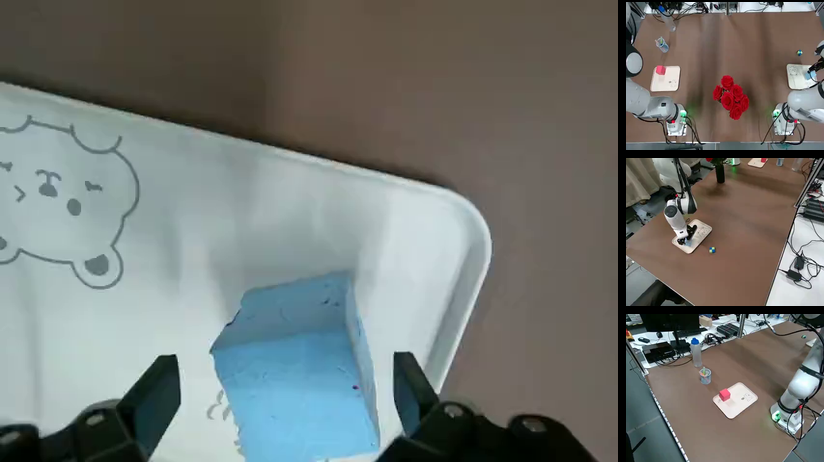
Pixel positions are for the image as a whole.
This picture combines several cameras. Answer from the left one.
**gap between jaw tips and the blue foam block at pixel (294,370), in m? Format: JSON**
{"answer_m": 0.013}

